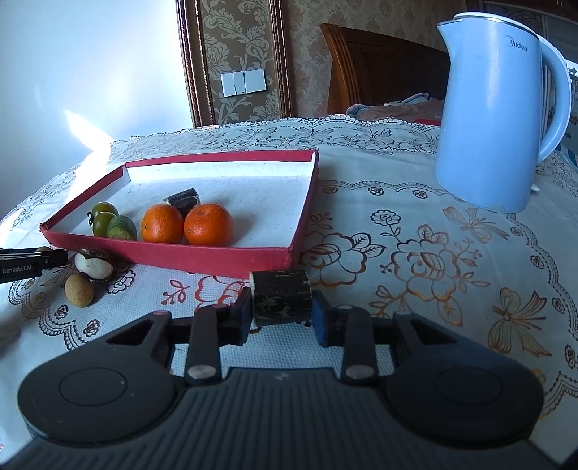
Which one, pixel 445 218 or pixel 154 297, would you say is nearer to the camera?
pixel 154 297

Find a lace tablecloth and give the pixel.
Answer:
[416, 253]

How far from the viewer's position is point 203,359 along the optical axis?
0.062 m

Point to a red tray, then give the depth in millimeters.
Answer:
(174, 258), 199 millimeters

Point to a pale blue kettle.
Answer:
[502,115]

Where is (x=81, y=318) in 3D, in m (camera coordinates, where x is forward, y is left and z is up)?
(0.171, 0.166, -0.075)

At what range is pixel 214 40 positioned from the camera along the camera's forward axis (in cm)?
76.3

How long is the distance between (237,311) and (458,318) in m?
0.146

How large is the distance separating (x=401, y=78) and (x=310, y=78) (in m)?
0.572

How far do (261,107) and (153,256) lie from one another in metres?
0.927

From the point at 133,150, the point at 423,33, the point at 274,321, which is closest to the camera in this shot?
the point at 274,321

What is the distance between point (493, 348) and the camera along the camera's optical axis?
118mm

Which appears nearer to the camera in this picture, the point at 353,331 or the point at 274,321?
the point at 353,331

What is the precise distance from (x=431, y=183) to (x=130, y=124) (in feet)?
3.138

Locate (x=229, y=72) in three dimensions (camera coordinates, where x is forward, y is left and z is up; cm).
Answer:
(85.4, 18.7, 57.0)

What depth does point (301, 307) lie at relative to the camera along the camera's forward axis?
13.0 cm

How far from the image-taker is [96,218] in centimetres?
24.0

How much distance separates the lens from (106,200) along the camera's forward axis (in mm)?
351

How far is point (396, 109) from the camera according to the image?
1002 mm

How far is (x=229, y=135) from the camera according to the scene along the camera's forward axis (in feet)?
1.853
